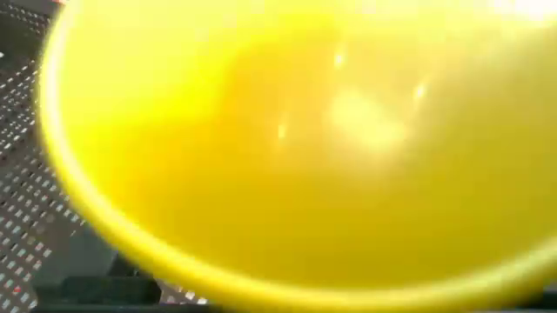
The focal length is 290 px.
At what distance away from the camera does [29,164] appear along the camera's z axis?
11.63 inches

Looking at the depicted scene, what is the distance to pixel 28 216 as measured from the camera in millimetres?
271

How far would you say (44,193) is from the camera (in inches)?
11.01

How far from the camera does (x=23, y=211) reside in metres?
0.273

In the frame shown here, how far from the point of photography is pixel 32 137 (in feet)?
1.021

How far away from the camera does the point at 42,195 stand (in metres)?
0.279
